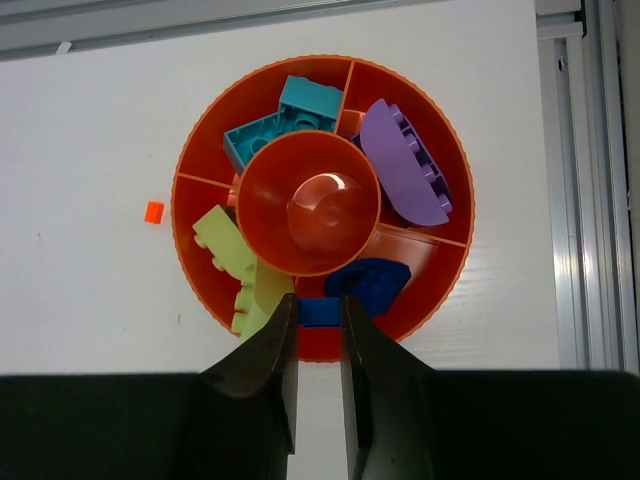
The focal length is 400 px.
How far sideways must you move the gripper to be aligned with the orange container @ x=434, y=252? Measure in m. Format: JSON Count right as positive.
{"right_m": 0.063}

